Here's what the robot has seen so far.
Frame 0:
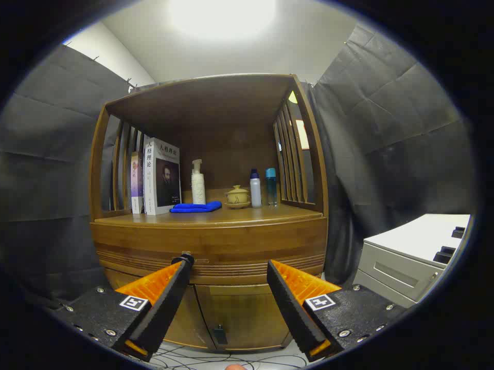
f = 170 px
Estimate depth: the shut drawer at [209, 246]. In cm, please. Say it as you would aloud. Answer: Twenty-nine centimetres
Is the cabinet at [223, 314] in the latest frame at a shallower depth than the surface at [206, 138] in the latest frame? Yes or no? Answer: Yes
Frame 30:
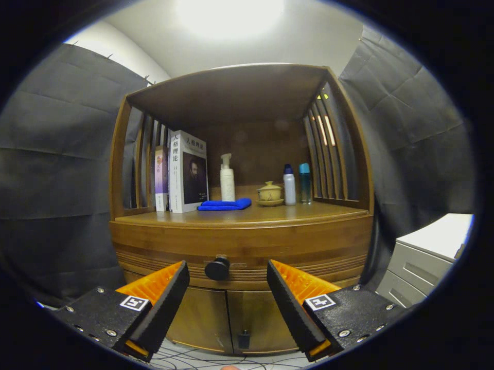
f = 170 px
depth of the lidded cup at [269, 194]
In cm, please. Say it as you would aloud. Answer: Fifty-one centimetres
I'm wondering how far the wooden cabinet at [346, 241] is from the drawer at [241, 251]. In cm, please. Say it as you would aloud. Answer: Nineteen centimetres
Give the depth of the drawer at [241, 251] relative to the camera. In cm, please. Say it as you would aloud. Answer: Twenty-six centimetres
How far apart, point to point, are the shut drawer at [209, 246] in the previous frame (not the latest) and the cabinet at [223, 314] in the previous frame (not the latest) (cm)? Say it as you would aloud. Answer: Twenty-two centimetres
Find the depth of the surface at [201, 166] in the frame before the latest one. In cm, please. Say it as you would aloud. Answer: Sixty-eight centimetres
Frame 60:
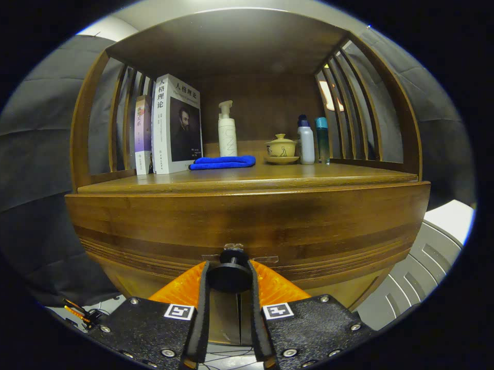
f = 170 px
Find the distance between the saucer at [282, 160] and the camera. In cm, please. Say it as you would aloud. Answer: Forty centimetres
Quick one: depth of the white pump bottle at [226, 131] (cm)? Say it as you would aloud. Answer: Forty-one centimetres
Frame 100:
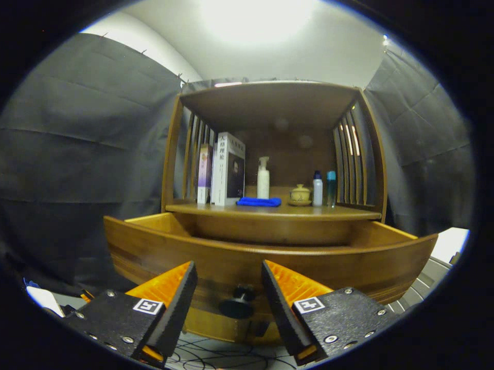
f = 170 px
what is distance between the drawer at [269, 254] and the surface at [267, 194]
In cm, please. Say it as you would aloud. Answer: Fifty centimetres
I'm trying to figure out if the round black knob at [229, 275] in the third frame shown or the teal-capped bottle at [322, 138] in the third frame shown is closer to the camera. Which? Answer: The round black knob
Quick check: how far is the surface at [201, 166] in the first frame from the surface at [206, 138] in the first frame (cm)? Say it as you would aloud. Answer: Fourteen centimetres
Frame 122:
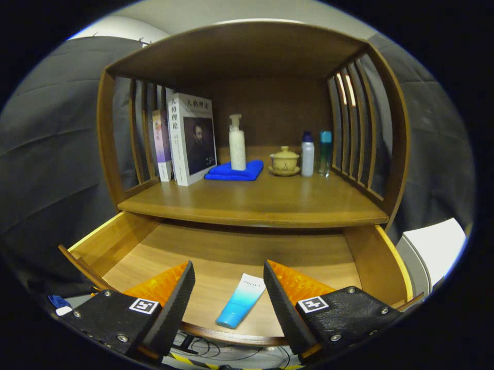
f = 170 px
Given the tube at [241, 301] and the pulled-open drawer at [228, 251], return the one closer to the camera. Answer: The tube
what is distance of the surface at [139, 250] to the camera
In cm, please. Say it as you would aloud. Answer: Thirty centimetres
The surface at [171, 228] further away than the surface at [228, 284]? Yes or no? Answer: Yes
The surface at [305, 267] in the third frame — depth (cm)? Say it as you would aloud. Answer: Seventeen centimetres
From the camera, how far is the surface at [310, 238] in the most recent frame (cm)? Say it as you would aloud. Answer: Thirty-six centimetres
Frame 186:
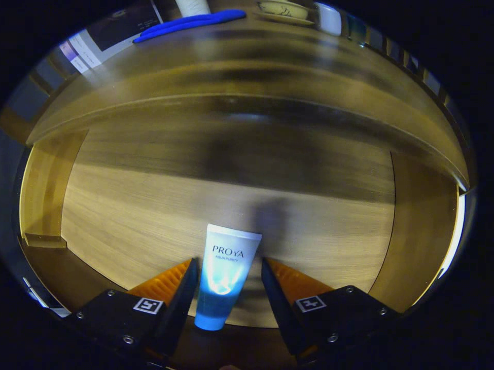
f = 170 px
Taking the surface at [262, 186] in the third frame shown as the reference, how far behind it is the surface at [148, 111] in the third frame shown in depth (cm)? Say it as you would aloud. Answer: Seventeen centimetres
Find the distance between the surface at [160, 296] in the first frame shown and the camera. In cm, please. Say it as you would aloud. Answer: Seven centimetres
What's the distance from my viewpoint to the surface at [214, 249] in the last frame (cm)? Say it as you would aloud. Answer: Fourteen centimetres
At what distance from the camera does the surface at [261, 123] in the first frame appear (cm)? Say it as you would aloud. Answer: Sixty-six centimetres
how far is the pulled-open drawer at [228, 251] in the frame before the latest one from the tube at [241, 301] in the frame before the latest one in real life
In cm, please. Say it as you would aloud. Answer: Fifteen centimetres
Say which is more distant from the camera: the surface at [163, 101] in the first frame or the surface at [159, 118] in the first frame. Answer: The surface at [159, 118] in the first frame
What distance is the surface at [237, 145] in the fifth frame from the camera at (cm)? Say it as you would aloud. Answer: Forty-seven centimetres
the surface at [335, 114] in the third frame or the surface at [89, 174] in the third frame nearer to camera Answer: The surface at [89, 174] in the third frame
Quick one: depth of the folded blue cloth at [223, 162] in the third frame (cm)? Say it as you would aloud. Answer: Thirty-eight centimetres
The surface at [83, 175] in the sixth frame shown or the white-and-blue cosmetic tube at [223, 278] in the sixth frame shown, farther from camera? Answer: The surface at [83, 175] in the sixth frame shown
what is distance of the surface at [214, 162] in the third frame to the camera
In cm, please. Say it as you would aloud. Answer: Thirty-eight centimetres
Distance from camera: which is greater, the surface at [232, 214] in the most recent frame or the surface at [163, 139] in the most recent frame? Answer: The surface at [163, 139] in the most recent frame
